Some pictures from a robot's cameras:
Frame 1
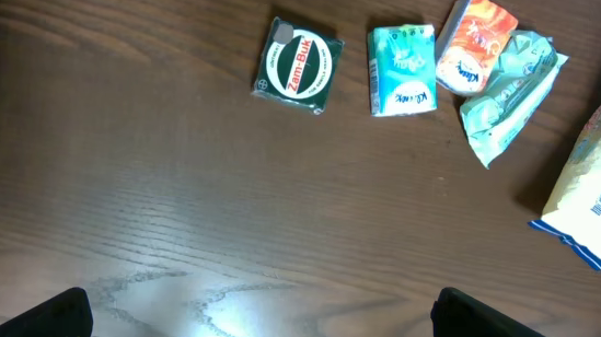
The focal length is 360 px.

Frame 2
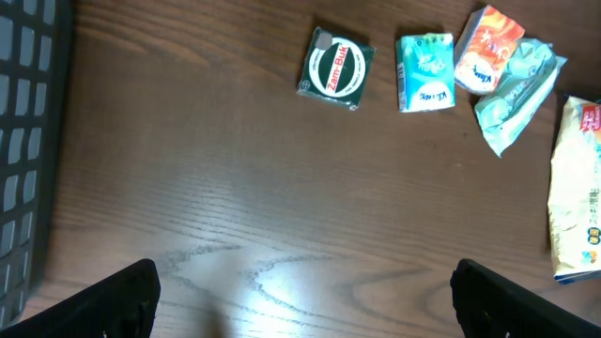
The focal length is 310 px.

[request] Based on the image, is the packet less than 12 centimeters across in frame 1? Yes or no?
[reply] Yes.
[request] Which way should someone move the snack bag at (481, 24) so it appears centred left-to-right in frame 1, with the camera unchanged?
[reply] left
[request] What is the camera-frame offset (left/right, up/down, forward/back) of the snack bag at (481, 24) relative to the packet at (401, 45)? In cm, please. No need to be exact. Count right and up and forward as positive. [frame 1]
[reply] 7, 2, 1
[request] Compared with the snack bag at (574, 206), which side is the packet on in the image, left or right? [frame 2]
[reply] left
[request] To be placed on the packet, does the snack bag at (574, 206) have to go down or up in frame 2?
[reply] up
